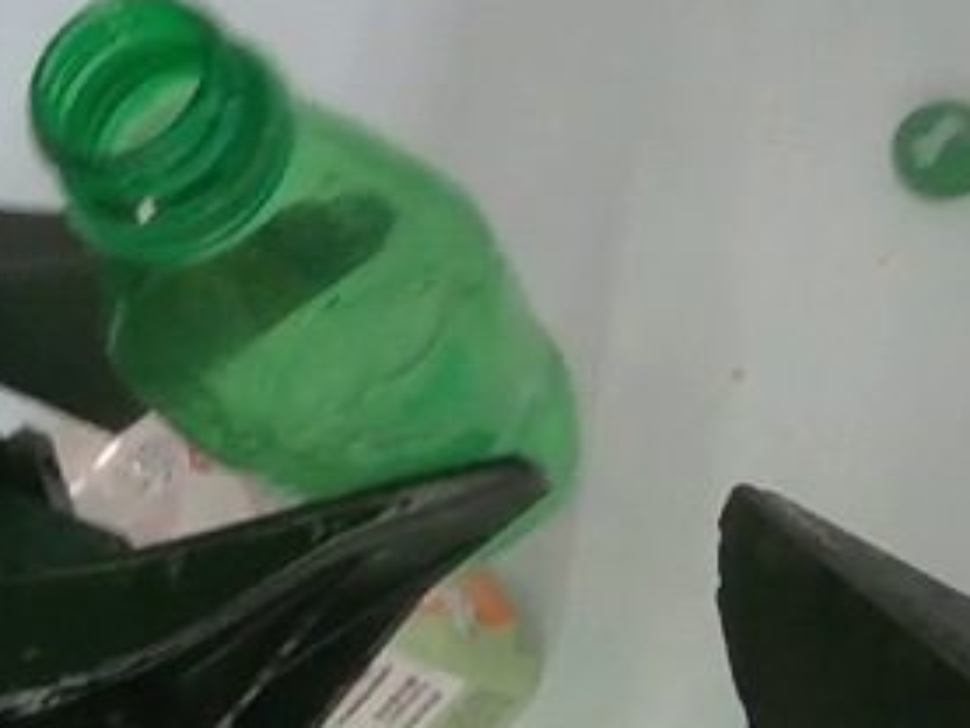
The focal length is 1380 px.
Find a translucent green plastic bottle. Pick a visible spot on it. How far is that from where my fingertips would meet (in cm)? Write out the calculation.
Where the fingertips would meet: pixel (316, 527), depth ~ 14.9 cm
Translucent green plastic bottle: pixel (323, 313), depth ~ 18.9 cm
Forward = object depth - fingertip depth = 18.9 - 14.9 = 4.0 cm
Right of the fingertips ~ 0.1 cm
Down from the fingertips ~ -2.5 cm
Distance = sqrt(forward**2 + right**2 + down**2) = sqrt(4.0**2 + 0.1**2 + (-2.5)**2) = 4.7 cm
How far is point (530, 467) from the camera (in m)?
0.230
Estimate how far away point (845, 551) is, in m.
0.123
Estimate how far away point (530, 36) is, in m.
0.565
